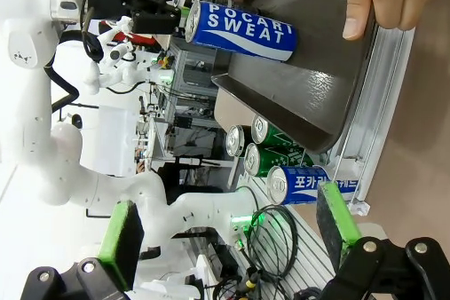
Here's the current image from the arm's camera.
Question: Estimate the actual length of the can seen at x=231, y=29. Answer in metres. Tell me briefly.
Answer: 0.144 m end to end.

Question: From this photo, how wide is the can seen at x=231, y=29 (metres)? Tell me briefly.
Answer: Probably around 0.050 m.

